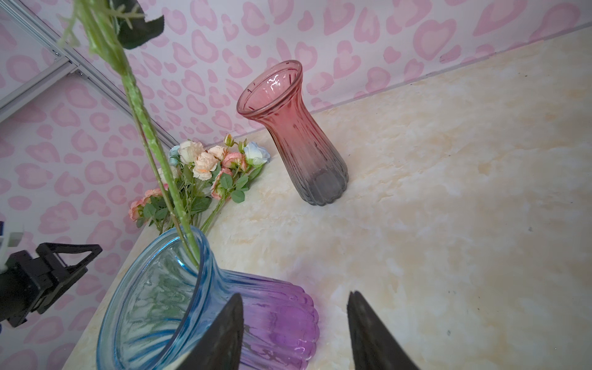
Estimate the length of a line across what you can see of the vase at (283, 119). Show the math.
Physical size ~ 22.2 cm
Opposite edges: (263, 73), (321, 205)
Size in pixels = sqrt((321 - 263)**2 + (205 - 73)**2) = 144 px
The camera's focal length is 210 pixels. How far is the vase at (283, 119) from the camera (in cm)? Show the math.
Distance = focal length * physical size / size in pixels = 210 * 22.2 / 144 = 32.4 cm
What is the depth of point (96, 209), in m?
0.644
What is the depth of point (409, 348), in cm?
23.4
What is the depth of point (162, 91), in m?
0.670
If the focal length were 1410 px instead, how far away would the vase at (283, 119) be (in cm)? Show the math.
Distance = focal length * physical size / size in pixels = 1410 * 22.2 / 144 = 217.4 cm
